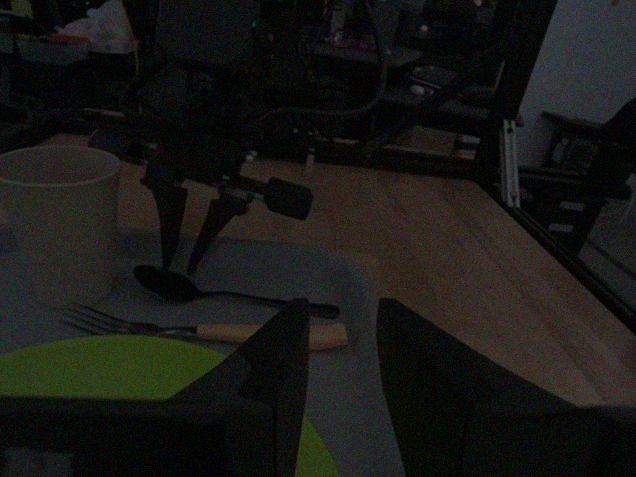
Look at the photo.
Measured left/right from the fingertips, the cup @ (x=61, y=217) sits 17 cm to the left.
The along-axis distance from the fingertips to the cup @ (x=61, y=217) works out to 17 cm.
